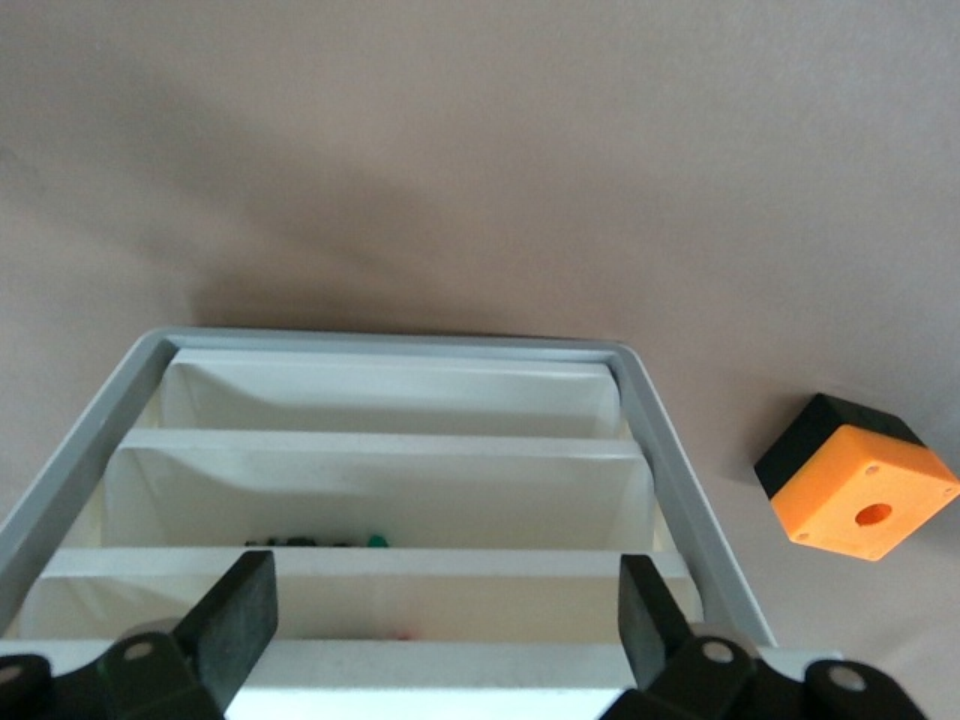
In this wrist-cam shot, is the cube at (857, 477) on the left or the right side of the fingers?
Right, I think.
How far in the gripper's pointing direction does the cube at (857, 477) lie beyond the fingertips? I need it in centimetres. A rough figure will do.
18 cm.
